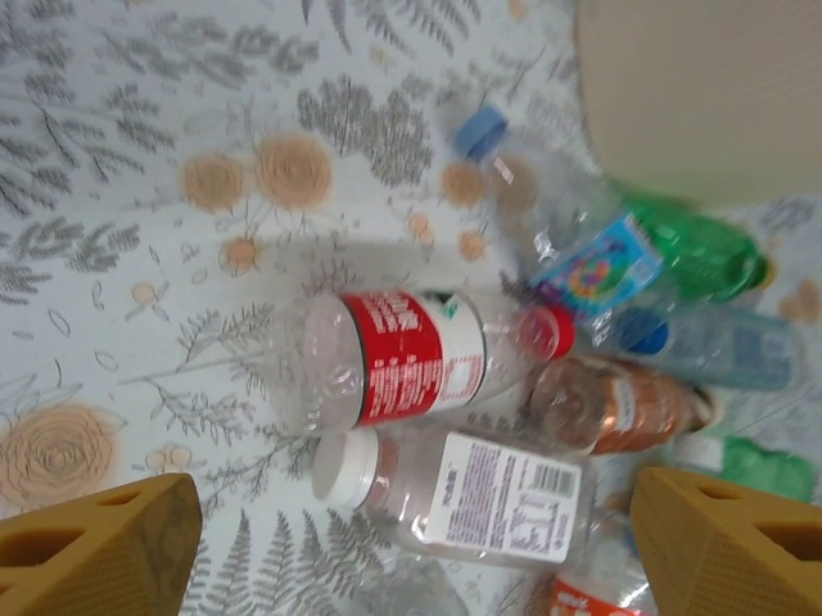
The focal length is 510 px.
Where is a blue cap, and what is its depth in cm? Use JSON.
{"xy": [483, 128], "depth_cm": 29.2}
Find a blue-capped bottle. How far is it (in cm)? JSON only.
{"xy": [583, 250], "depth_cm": 28.3}
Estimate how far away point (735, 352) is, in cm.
34.5
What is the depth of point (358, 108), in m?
0.292
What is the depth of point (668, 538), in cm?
8.2
